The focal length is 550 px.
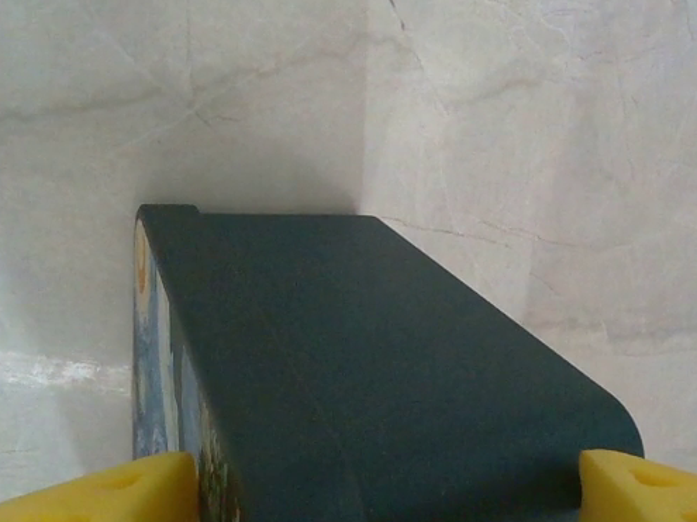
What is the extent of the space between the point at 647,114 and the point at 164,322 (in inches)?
8.39

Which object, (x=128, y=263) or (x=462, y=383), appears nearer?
(x=462, y=383)

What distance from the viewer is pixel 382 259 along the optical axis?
15.4 cm

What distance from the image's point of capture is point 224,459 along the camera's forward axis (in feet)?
0.249

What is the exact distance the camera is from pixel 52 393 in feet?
0.595

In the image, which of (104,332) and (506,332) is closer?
(506,332)

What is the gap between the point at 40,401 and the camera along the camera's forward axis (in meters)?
0.181

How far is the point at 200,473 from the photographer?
0.091 metres

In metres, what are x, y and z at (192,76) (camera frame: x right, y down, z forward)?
(-0.044, -0.052, 0.159)

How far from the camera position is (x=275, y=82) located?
168 mm

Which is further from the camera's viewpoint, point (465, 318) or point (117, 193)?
point (117, 193)

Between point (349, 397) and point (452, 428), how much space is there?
1.7cm

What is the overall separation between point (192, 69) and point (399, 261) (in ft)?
0.259

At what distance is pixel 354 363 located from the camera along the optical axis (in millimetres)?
101

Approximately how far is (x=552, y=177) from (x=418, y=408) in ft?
0.534

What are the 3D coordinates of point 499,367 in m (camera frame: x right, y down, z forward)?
(0.029, 0.021, 0.105)

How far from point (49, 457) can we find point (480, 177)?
7.17 inches

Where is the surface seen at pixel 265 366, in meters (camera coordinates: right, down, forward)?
(-0.014, 0.018, 0.096)

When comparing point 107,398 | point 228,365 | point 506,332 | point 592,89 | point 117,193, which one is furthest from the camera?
point 592,89

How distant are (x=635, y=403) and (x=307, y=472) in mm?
309

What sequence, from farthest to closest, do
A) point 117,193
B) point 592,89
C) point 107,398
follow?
point 592,89
point 107,398
point 117,193

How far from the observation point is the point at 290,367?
0.318 feet

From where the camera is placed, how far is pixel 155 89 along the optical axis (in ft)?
0.513
